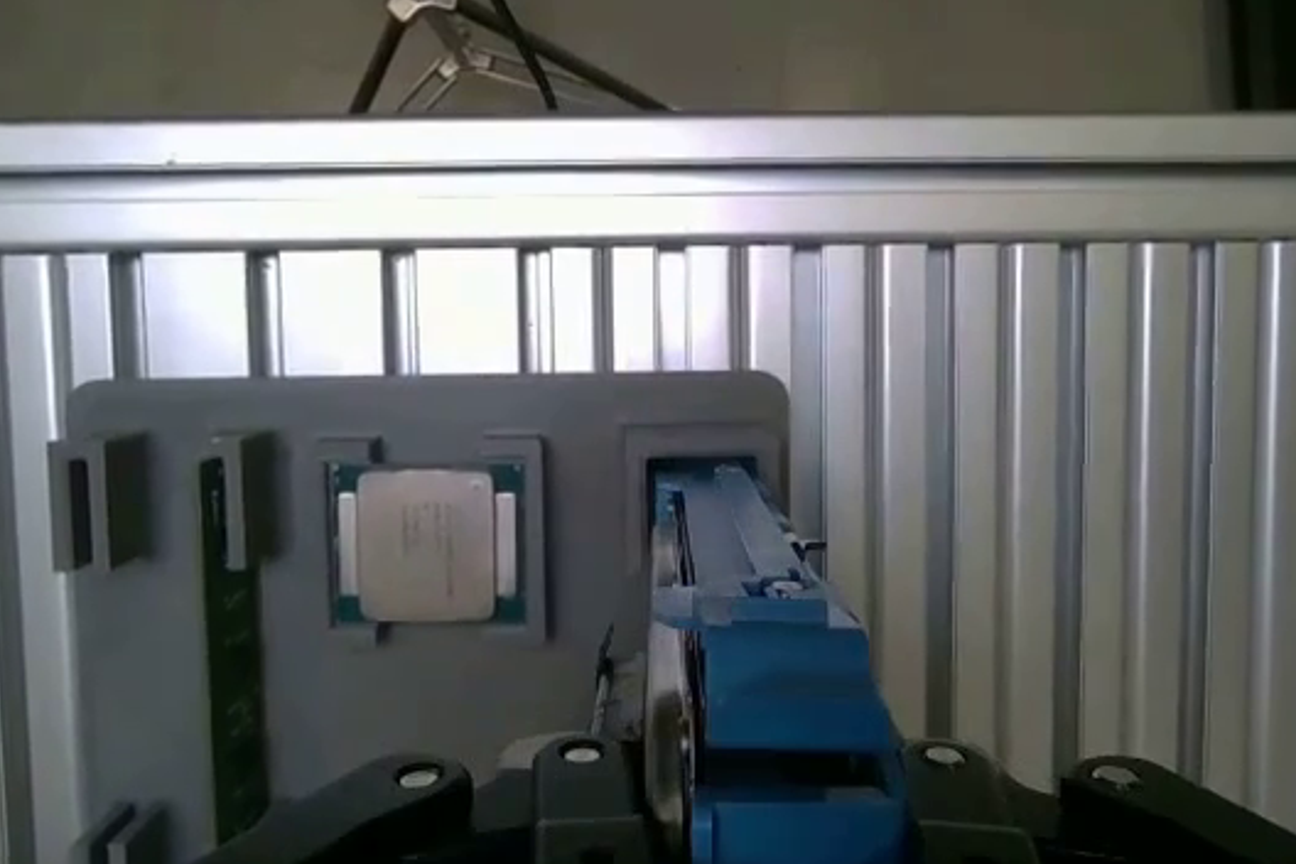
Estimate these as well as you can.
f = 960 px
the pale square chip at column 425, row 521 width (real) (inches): 1.5
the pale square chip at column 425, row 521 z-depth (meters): 0.263
